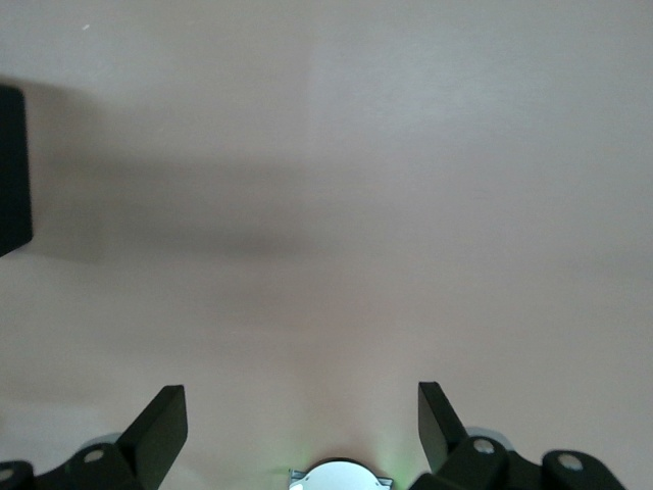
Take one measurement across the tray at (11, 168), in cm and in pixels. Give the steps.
Physical size ≈ 21.6 cm
Edge pixels: (16, 88), (16, 248)
Apparent size = 248 - 88 = 160 px
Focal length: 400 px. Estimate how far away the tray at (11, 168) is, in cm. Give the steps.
Distance from the camera = focal length × physical size / apparent size = 400 × 21.6 / 160 = 54.0 cm
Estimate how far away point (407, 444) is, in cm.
68.8
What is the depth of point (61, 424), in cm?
70.4
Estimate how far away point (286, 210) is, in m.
0.56
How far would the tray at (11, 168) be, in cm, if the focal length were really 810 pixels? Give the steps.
Distance from the camera = focal length × physical size / apparent size = 810 × 21.6 / 160 = 109.3 cm
